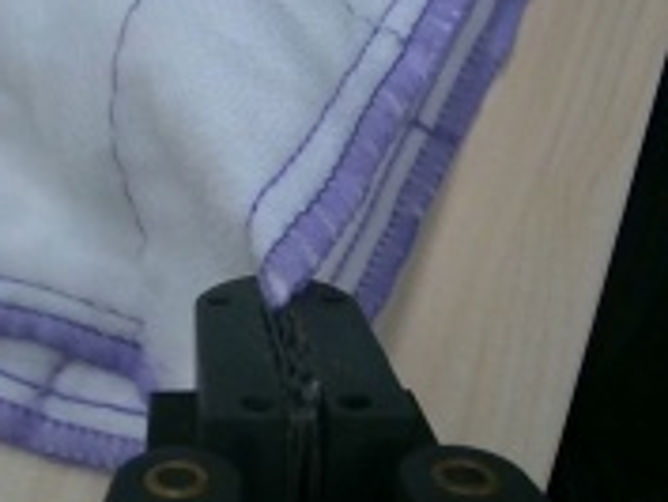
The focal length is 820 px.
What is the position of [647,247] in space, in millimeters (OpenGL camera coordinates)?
(97, 1, -278)

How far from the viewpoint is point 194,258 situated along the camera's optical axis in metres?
0.120

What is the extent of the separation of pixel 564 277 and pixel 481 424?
3.3cm

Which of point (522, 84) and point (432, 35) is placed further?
point (522, 84)

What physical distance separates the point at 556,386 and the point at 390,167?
50 mm

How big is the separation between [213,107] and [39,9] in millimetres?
42

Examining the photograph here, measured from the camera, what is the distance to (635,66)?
0.179 meters

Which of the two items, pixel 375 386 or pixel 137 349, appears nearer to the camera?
pixel 375 386

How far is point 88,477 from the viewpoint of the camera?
0.444 ft

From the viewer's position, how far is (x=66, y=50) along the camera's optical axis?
132 millimetres

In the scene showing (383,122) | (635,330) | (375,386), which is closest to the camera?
(375,386)

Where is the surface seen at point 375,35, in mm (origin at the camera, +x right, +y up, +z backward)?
(6, 37, -145)

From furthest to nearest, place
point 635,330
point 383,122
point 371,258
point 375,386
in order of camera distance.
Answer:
1. point 635,330
2. point 371,258
3. point 383,122
4. point 375,386

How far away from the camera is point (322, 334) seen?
3.63 inches

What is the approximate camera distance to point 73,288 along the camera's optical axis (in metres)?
0.134

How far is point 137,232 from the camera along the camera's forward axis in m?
0.132

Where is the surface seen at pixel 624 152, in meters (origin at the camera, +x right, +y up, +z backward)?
(0.056, 0.019, -0.172)

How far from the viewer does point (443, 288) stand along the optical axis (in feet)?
0.520

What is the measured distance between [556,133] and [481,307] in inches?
1.57

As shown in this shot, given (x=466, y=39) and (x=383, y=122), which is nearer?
(x=383, y=122)

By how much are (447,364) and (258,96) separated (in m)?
0.062

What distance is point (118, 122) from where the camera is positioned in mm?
127

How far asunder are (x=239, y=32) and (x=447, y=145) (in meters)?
0.054
